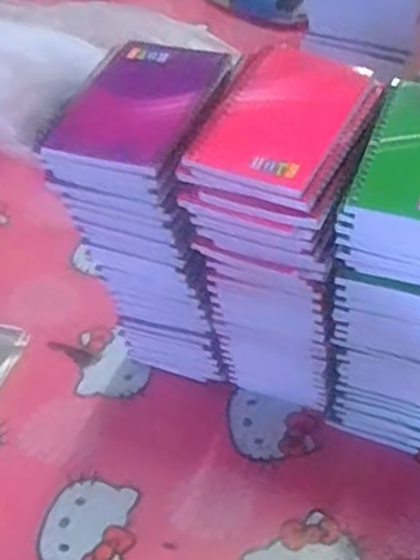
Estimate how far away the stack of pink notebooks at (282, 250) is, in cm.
60.3
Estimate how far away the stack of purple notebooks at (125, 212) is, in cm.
62.6
